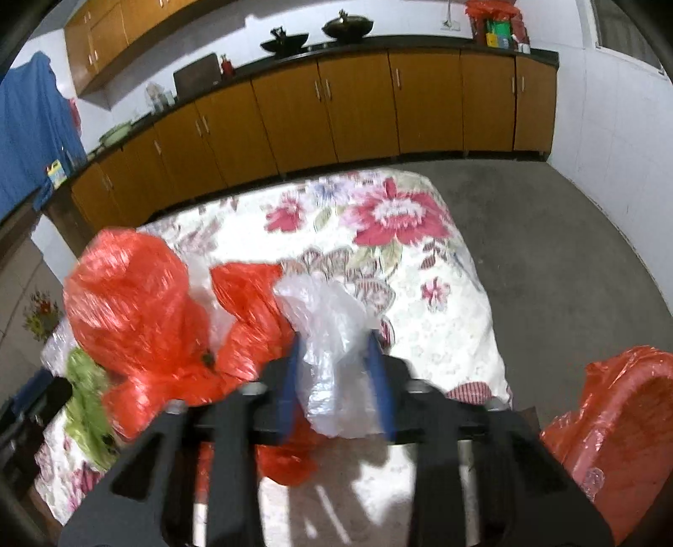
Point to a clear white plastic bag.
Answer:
(328, 311)

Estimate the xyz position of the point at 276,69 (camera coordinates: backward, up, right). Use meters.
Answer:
(-1.041, 1.090, -0.317)

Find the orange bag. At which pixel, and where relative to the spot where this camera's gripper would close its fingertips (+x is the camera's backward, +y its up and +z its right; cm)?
(134,303), offset (1.1, 1.9, -11.9)

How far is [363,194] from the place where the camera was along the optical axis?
0.29 metres

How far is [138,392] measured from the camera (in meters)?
0.09

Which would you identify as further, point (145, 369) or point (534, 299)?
point (534, 299)

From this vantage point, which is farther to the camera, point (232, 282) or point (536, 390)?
point (536, 390)

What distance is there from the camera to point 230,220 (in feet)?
1.04

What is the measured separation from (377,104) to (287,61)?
549mm

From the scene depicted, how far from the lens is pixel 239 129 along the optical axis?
128.7 centimetres

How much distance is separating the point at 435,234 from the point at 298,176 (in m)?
1.47

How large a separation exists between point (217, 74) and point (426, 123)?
1546 millimetres

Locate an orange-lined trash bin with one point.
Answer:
(622, 420)

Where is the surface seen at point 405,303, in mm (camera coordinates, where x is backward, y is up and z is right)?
(-182, -21, 50)

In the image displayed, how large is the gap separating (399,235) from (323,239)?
73 mm

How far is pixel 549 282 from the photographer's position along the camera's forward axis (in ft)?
2.31

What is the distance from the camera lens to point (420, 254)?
212 mm

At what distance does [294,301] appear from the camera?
0.12 meters

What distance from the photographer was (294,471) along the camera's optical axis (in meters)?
0.10

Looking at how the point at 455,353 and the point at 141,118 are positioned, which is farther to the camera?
the point at 141,118
